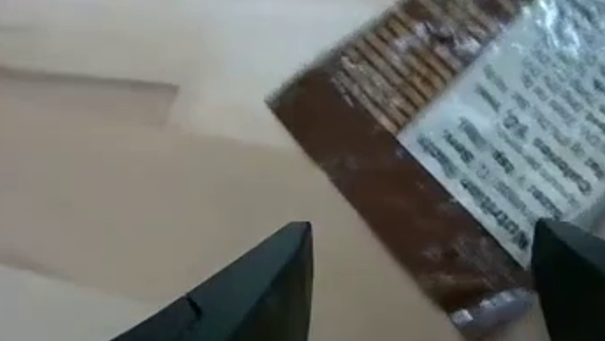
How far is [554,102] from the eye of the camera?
0.373 ft

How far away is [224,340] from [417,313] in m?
0.067

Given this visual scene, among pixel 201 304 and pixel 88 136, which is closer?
pixel 201 304

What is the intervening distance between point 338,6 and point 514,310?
0.315 ft

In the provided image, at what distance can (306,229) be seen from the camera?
10.4cm

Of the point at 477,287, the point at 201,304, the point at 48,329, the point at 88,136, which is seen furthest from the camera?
the point at 88,136

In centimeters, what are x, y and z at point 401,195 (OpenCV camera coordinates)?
(2.2, 0.6, 12.5)

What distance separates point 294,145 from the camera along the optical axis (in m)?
0.149

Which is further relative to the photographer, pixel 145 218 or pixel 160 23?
pixel 160 23

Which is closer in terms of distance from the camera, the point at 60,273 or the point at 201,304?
the point at 201,304

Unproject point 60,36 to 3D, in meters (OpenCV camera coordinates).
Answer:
(-0.077, -0.043, 0.193)

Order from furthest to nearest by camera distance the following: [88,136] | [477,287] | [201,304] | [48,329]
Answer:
[88,136]
[48,329]
[477,287]
[201,304]

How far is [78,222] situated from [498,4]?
0.121 metres

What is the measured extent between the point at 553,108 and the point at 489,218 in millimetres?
27

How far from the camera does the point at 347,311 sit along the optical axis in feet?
0.417

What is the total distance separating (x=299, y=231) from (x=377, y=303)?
0.113ft

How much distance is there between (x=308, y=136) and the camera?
5.62 inches

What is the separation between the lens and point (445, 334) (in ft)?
0.388

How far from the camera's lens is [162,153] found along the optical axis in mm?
161

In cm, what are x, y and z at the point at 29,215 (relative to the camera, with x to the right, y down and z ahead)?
(-7.4, 1.2, 16.7)

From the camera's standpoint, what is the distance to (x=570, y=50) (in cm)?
11.4

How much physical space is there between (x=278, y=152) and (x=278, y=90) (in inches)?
0.73

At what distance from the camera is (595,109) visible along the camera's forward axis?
0.362 feet
